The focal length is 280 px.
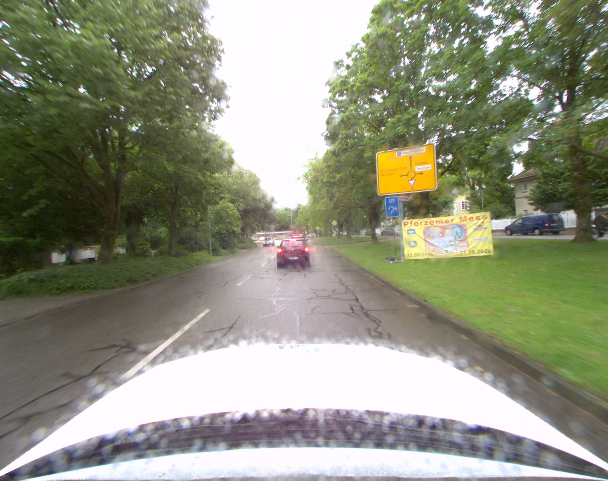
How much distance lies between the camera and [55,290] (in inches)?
352

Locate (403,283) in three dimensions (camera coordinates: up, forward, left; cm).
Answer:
(-117, 772, -269)

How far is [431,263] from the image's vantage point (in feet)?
35.2

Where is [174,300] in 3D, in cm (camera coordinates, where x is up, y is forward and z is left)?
(-155, 723, 342)

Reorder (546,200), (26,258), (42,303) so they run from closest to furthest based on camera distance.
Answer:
1. (42,303)
2. (26,258)
3. (546,200)

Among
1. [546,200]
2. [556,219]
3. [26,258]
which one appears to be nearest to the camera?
[26,258]

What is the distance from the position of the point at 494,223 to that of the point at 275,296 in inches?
1497

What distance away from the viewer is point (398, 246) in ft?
72.3

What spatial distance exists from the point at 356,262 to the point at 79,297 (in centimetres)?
1132

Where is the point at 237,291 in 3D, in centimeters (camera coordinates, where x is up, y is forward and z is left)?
(-143, 796, 192)

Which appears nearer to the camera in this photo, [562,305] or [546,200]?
[562,305]

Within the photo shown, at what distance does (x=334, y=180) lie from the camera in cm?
2063

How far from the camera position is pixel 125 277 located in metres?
10.8

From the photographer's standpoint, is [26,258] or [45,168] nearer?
[45,168]

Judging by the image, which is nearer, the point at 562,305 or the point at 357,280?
the point at 562,305

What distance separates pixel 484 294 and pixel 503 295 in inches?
12.2

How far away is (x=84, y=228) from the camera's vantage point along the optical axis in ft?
47.1

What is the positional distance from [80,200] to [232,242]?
1685cm

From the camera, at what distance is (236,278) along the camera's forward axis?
10.4m

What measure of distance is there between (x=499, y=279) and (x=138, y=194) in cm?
1923

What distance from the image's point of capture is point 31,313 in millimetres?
6704

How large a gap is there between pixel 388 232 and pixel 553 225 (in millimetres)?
34169

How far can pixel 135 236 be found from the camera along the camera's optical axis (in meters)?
22.5
